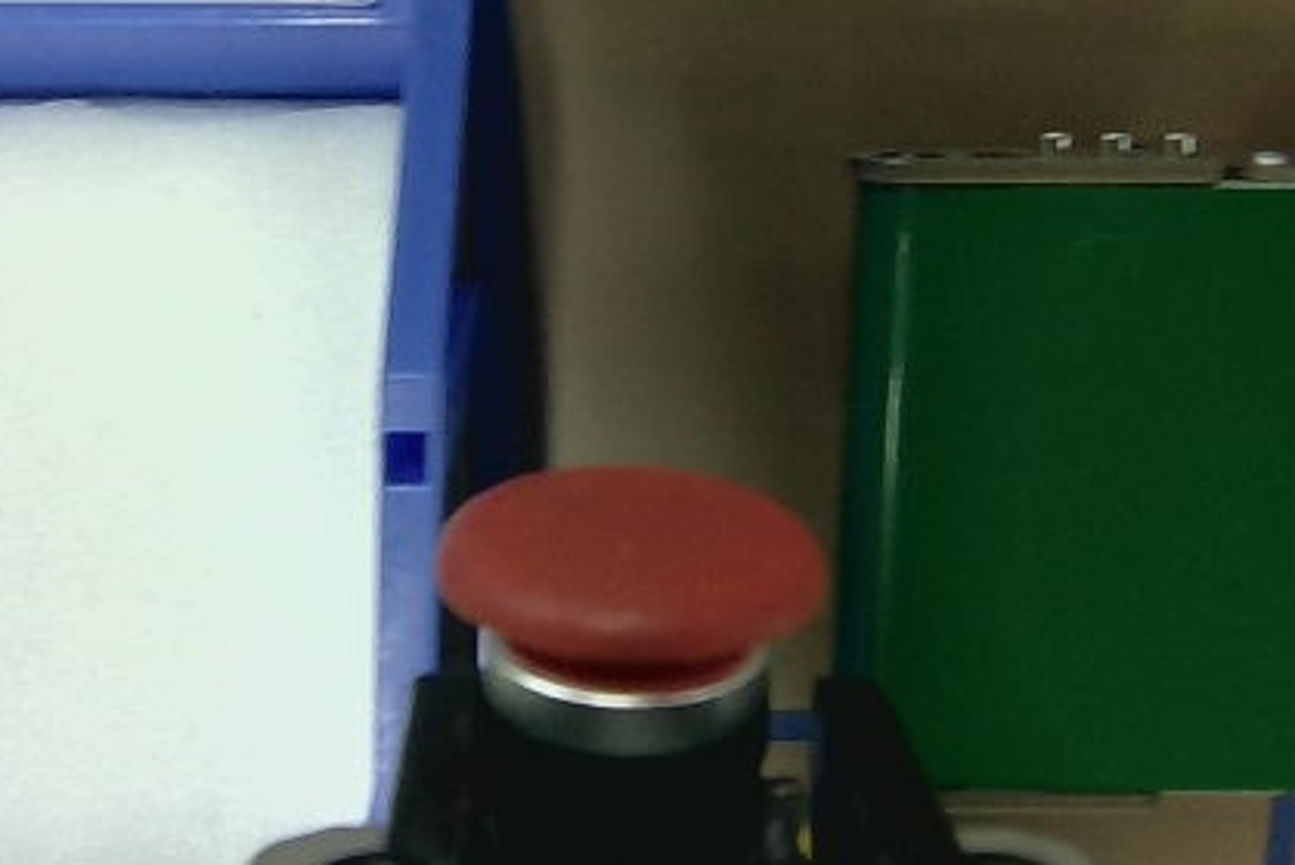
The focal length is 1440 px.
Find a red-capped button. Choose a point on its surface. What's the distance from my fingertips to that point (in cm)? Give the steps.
Where the fingertips would meet: at (668, 760), depth ≈ 16.0 cm
Red-capped button: at (627, 578), depth ≈ 13.5 cm
Forward = object depth - fingertip depth = 13.5 - 16.0 = -2.5 cm
Right of the fingertips ≈ -0.6 cm
Down from the fingertips ≈ -2.6 cm
Distance = √(forward² + right² + down²) = √((-2.5)² + (-0.6)² + (-2.6)²) = 3.7 cm
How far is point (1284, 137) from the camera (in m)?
0.397
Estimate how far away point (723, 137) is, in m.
0.396
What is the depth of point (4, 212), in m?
0.365
